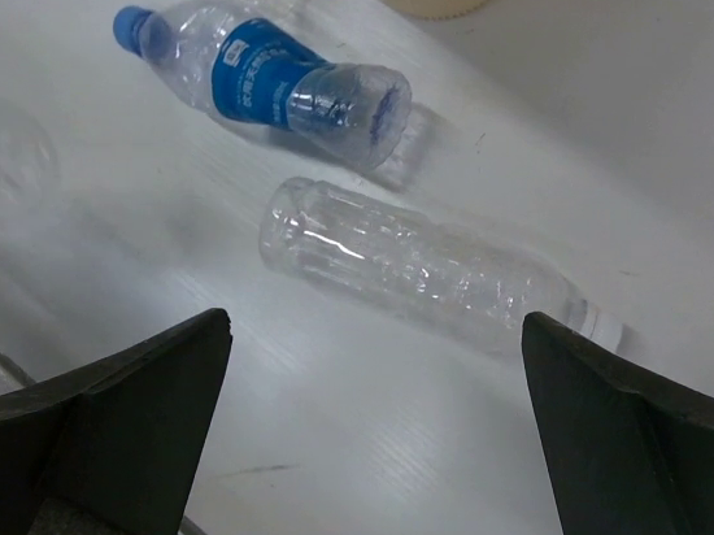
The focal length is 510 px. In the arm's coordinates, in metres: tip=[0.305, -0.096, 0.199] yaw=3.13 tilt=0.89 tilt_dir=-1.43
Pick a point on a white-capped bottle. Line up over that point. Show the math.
White-capped bottle: pixel (408, 261)
Spot straight below the gripper: (438, 289)
Offset right in the image ≈ -0.020 m
Offset up in the image ≈ 0.018 m
Image right, in the arm's axes = (cos(yaw), sin(yaw)) = (cos(3.13), sin(3.13)) = (-1.000, 0.012)
Image up, in the arm's axes = (-sin(yaw), cos(yaw)) = (-0.012, -1.000)
Move = offset right · image right + offset up · image up = -0.020 · (-1.000, 0.012) + 0.018 · (-0.012, -1.000) = (0.020, -0.018) m
Goal = tip + move = (0.305, -0.096) + (0.020, -0.018) = (0.325, -0.114) m
Distance to move = √(0.020² + (-0.018)²) = 0.027 m
Lined up to begin with (within 0.02 m)? 0.027 ≥ 0.02, so no
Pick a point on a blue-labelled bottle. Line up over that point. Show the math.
Blue-labelled bottle: pixel (271, 79)
Spot straight below the gripper: (438, 289)
Offset right in the image ≈ -0.084 m
Offset up in the image ≈ 0.117 m
Image right, in the arm's axes = (cos(yaw), sin(yaw)) = (cos(3.13), sin(3.13)) = (-1.000, 0.012)
Image up, in the arm's axes = (-sin(yaw), cos(yaw)) = (-0.012, -1.000)
Move = offset right · image right + offset up · image up = -0.084 · (-1.000, 0.012) + 0.117 · (-0.012, -1.000) = (0.083, -0.118) m
Goal = tip + move = (0.305, -0.096) + (0.083, -0.118) = (0.388, -0.214) m
Distance to move = √(0.083² + (-0.118)²) = 0.144 m
Lined up to begin with (within 0.02 m)? 0.144 ≥ 0.02, so no
